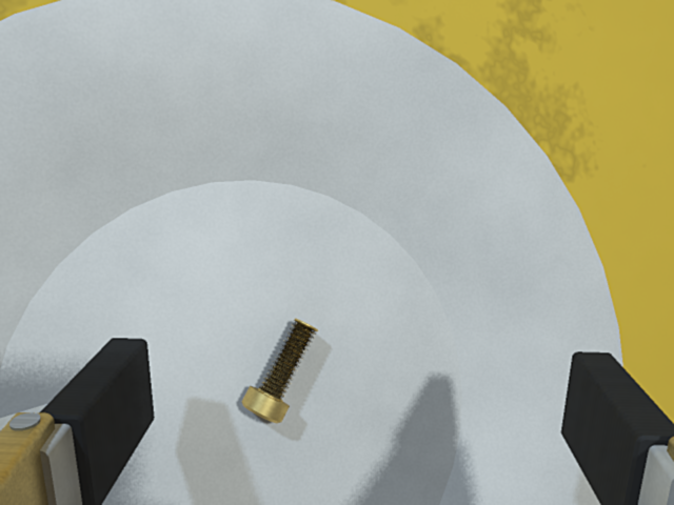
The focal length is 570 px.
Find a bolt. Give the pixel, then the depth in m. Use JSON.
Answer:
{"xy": [277, 383], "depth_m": 0.156}

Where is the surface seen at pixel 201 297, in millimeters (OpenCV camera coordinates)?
(-38, 12, 159)

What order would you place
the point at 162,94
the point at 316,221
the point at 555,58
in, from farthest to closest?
the point at 555,58 → the point at 316,221 → the point at 162,94

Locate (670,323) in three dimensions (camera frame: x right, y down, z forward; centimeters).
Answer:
(12.7, 2.7, 21.8)

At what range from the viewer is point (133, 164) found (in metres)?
0.152

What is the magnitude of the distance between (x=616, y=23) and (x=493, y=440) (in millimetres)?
161

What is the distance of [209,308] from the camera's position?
0.524ft

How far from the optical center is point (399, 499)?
17.5 centimetres

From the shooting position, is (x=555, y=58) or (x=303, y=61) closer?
(x=303, y=61)

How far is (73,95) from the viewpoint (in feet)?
0.464

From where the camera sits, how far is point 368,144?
0.560 ft

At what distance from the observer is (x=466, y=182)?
0.581 feet

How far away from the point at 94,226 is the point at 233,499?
0.275ft

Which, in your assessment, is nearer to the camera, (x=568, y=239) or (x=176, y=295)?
(x=176, y=295)

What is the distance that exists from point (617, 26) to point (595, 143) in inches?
1.86

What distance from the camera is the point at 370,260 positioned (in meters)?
0.176

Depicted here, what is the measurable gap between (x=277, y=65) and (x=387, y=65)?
0.032m

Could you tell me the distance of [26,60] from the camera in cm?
13.5

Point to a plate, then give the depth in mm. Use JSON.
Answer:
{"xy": [276, 218], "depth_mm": 167}
